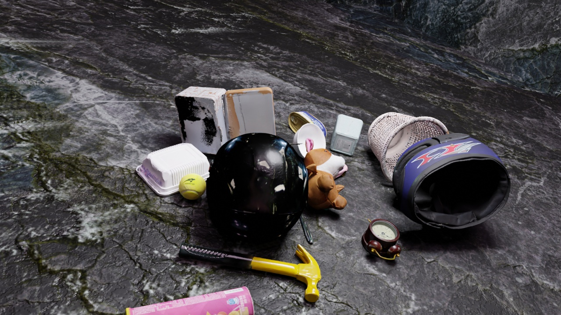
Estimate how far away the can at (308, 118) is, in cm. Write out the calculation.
Endpoints: (288, 122), (325, 128)
True size ≈ 12.8 cm
Size in pixels = √((325 − 288)² + (128 − 122)²) = 37 px
Focal length ≈ 400 px
Distance from the camera = focal length × true size ÷ size in pixels = 400 × 12.8 ÷ 37 = 138.4 cm
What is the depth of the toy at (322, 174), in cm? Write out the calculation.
Endpoints: (311, 140), (315, 208)
True size ≈ 18.4 cm
Size in pixels = √((315 − 311)² + (208 − 140)²) = 68 px
Distance from the camera = focal length × true size ÷ size in pixels = 400 × 18.4 ÷ 68 = 108.2 cm
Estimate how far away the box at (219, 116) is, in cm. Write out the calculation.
Endpoints: (178, 118), (274, 118)
True size ≈ 26.9 cm
Size in pixels = 274 − 178 = 96 px
Distance from the camera = focal length × true size ÷ size in pixels = 400 × 26.9 ÷ 96 = 112.1 cm
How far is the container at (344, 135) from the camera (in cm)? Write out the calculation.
Endpoints: (351, 116), (340, 153)
True size ≈ 12.7 cm
Size in pixels = √((351 − 340)² + (153 − 116)²) = 39 px
Distance from the camera = focal length × true size ÷ size in pixels = 400 × 12.7 ÷ 39 = 130.3 cm
